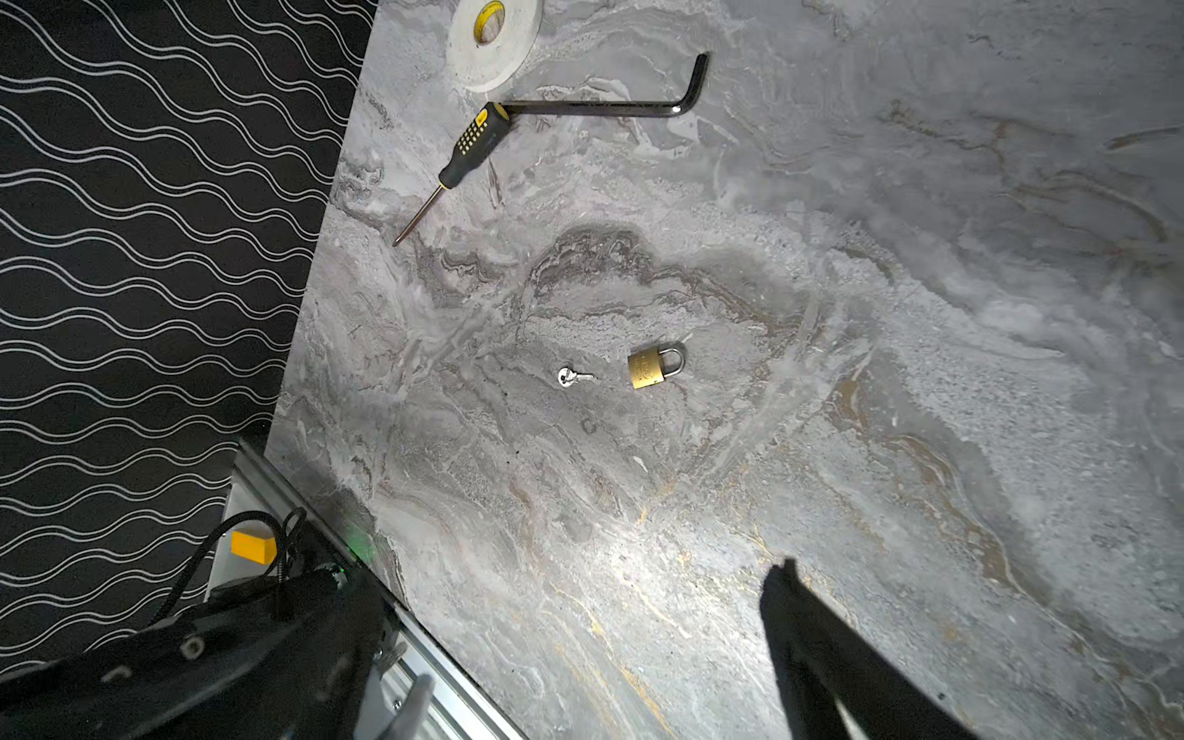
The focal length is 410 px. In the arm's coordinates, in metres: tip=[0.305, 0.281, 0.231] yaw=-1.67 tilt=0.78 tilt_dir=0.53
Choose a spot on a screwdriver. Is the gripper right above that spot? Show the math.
Screwdriver: at (487, 129)
Going straight down, the gripper lands at: (728, 476)
Error right in the picture ≈ -0.193 m
Error up in the picture ≈ 0.288 m
Picture right, in the arm's axes = (cos(yaw), sin(yaw)) = (cos(-1.67), sin(-1.67)) = (-0.099, -0.995)
Picture up, in the arm's axes = (-sin(yaw), cos(yaw)) = (0.995, -0.099)
Move = error right · picture right + error up · picture up = -0.193 · (-0.099, -0.995) + 0.288 · (0.995, -0.099) = (0.306, 0.164) m
Target = tip + move = (0.305, 0.281) + (0.306, 0.164) = (0.611, 0.445) m
Distance to move = √(0.306² + 0.164²) = 0.347 m
Lined up (within 0.02 m)? 0.347 ≥ 0.02, so no
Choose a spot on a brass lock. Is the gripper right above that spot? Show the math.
Brass lock: at (647, 374)
Going straight down, the gripper lands at: (728, 476)
Error right in the picture ≈ -0.051 m
Error up in the picture ≈ 0.068 m
Picture right, in the arm's axes = (cos(yaw), sin(yaw)) = (cos(-1.67), sin(-1.67)) = (-0.099, -0.995)
Picture up, in the arm's axes = (-sin(yaw), cos(yaw)) = (0.995, -0.099)
Move = error right · picture right + error up · picture up = -0.051 · (-0.099, -0.995) + 0.068 · (0.995, -0.099) = (0.073, 0.044) m
Target = tip + move = (0.305, 0.281) + (0.073, 0.044) = (0.378, 0.325) m
Distance to move = √(0.073² + 0.044²) = 0.085 m
Lined up (within 0.02 m)? 0.085 ≥ 0.02, so no
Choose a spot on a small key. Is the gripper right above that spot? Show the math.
Small key: at (569, 376)
Going straight down, the gripper lands at: (728, 476)
Error right in the picture ≈ -0.124 m
Error up in the picture ≈ 0.071 m
Picture right, in the arm's axes = (cos(yaw), sin(yaw)) = (cos(-1.67), sin(-1.67)) = (-0.099, -0.995)
Picture up, in the arm's axes = (-sin(yaw), cos(yaw)) = (0.995, -0.099)
Move = error right · picture right + error up · picture up = -0.124 · (-0.099, -0.995) + 0.071 · (0.995, -0.099) = (0.083, 0.116) m
Target = tip + move = (0.305, 0.281) + (0.083, 0.116) = (0.388, 0.397) m
Distance to move = √(0.083² + 0.116²) = 0.143 m
Lined up (within 0.02 m)? 0.143 ≥ 0.02, so no
